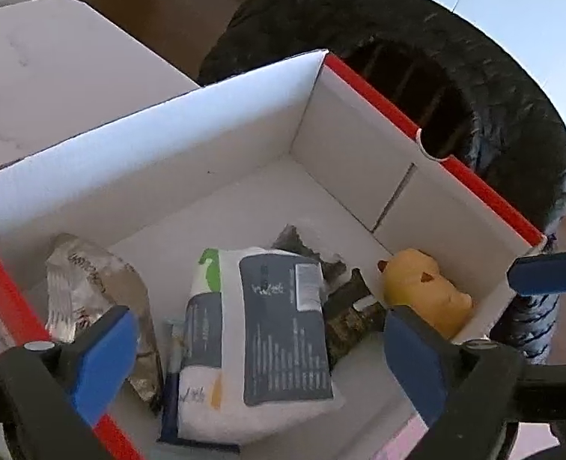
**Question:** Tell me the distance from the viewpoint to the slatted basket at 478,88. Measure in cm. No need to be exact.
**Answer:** Close to 63 cm.

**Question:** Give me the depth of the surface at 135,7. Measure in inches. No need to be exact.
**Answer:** About 75 in from the camera.

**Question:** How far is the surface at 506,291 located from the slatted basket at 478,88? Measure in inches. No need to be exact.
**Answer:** Looks like 15 in.

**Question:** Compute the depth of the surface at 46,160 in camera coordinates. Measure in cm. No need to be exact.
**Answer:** Approximately 27 cm.

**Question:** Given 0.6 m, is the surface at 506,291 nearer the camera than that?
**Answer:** Yes.

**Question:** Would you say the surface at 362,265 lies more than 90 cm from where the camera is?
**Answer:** No.

